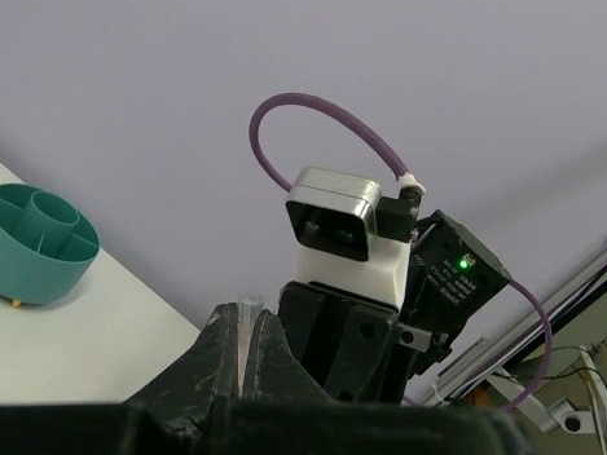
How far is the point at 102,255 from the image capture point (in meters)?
0.83

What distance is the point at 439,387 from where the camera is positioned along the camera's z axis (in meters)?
0.85

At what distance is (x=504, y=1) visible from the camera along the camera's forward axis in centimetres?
72.2

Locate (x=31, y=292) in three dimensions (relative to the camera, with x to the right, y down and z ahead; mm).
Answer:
(-331, 79, 591)

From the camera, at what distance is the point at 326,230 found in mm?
246

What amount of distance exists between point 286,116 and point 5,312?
0.48 meters

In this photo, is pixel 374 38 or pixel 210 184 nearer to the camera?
pixel 374 38

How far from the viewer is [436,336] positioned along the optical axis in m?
0.33

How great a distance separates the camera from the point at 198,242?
2.813 ft

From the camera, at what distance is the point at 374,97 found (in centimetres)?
77.1

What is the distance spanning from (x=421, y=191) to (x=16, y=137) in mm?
827

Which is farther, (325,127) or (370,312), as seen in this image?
(325,127)

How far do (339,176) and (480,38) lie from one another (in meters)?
0.59

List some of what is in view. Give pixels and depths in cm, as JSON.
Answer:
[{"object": "tiny green light", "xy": [462, 261], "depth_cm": 29.9}]

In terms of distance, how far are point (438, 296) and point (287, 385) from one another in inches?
9.13

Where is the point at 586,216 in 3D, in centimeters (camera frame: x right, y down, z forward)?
(41.4, -1.5, 77.1)

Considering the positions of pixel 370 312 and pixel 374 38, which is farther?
pixel 374 38

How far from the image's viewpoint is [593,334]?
3.73 meters
